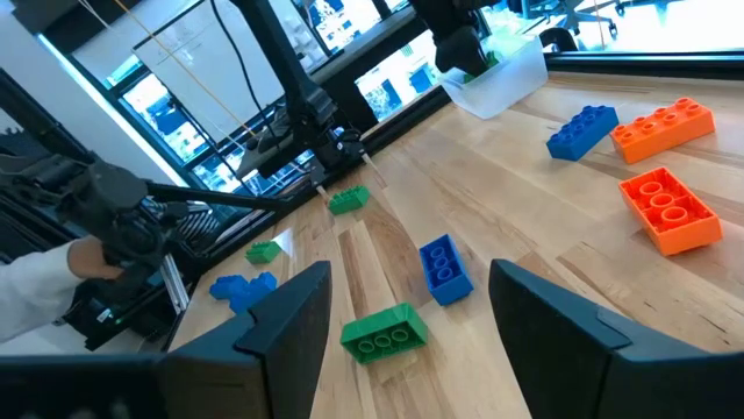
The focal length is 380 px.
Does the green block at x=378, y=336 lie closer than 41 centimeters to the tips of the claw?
yes

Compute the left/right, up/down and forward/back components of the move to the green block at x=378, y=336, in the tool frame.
left 1.2 centimeters; down 14.5 centimeters; forward 15.1 centimeters

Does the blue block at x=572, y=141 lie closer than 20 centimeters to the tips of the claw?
no

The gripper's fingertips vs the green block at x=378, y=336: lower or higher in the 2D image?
higher

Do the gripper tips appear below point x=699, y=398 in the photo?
no

